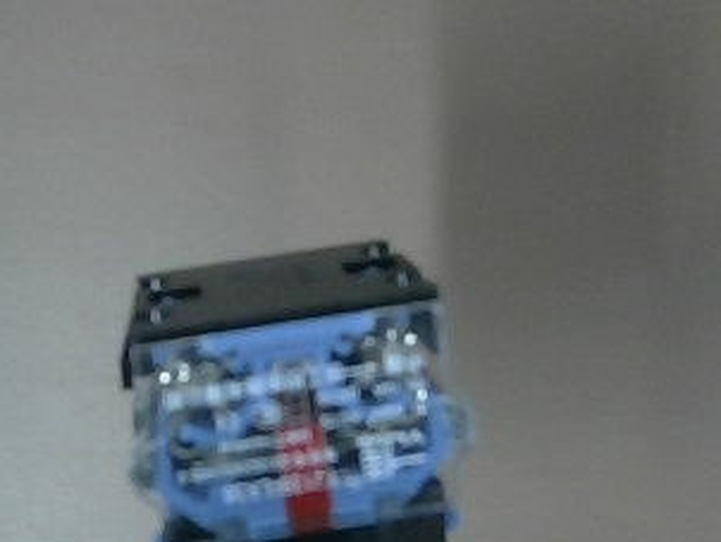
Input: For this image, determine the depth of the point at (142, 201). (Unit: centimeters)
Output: Looks like 22.9 centimeters.
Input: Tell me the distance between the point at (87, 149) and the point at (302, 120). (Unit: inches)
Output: Close to 1.8 inches.
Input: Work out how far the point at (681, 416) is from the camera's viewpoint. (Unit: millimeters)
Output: That's 236 millimeters.
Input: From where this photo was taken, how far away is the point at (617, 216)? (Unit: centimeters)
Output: About 23.0 centimeters from the camera.
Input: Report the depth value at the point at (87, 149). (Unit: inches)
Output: I'd estimate 8.9 inches.
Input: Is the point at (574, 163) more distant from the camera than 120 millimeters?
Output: yes
